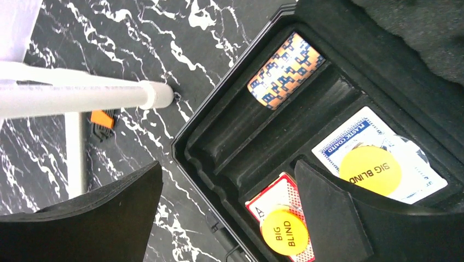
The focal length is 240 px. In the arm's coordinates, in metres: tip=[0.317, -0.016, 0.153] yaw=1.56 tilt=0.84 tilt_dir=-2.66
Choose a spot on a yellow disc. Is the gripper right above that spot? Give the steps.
Yellow disc: pixel (369, 166)
Going straight down, the gripper lands at: (283, 134)
Offset right in the image ≈ 0.084 m
Offset up in the image ≈ -0.018 m
Image right, in the arm's axes = (cos(yaw), sin(yaw)) = (cos(1.56), sin(1.56)) = (0.011, 1.000)
Image up, in the arm's axes = (-sin(yaw), cos(yaw)) = (-1.000, 0.011)
Move = offset right × image right + offset up × image up = 0.084 × (0.011, 1.000) + (-0.018) × (-1.000, 0.011) = (0.019, 0.084) m
New position = tip + move = (0.317, -0.016) + (0.019, 0.084) = (0.336, 0.068) m
Length of the move = √(0.019² + 0.084²) = 0.086 m
Lined up (within 0.02 m)? 0.086 ≥ 0.02, so no
